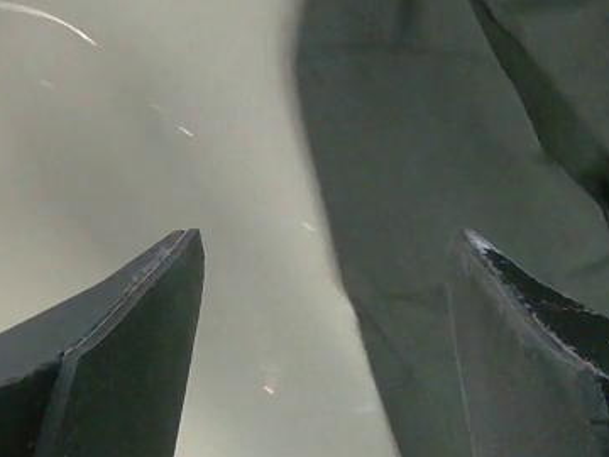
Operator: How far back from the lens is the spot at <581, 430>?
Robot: About 7.3cm from the camera.
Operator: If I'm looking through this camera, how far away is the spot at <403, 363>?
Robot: I'd estimate 30.8cm.
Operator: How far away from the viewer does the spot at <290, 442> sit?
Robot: Around 31.9cm.
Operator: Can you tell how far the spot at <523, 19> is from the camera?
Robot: Approximately 26.8cm.
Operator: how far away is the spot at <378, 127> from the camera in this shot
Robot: 28.2cm or so.
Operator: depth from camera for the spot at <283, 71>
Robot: Depth: 27.8cm.
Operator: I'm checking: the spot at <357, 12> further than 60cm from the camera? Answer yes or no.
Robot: No
